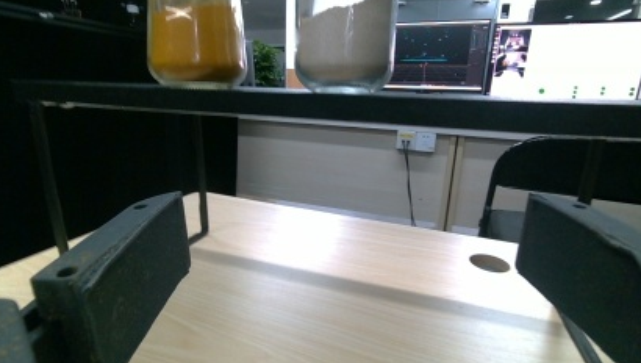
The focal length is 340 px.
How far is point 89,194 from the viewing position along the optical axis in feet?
4.378

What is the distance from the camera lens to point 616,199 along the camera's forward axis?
0.868 m

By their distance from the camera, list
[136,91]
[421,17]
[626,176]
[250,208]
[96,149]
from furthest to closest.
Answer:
[421,17] → [96,149] → [626,176] → [250,208] → [136,91]

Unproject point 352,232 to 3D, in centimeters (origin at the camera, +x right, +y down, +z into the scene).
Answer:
(5.1, 8.1, 54.6)

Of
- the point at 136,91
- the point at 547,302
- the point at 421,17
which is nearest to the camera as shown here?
the point at 136,91

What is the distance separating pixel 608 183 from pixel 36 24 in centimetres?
174.1

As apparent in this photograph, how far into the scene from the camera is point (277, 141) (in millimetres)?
1755

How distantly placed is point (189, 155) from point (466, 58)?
1410 millimetres

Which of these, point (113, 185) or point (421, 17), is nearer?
point (113, 185)

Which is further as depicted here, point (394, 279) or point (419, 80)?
point (419, 80)

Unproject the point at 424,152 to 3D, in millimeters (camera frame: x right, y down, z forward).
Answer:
(468, -130, 1529)

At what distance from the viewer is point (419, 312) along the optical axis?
1.167 feet

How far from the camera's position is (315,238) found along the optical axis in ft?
1.689

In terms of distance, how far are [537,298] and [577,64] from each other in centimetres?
149.7

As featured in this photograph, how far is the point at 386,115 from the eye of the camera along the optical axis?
17.6 centimetres

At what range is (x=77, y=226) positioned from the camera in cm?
130.4

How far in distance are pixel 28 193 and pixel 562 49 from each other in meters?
2.140

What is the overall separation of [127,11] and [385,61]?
63.98 inches

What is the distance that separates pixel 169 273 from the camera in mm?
86

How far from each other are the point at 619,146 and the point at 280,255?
2.787ft

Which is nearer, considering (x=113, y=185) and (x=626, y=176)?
(x=626, y=176)

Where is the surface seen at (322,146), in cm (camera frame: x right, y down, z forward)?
(1.2, -17.3, 167.4)

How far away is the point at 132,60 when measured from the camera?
1.434m
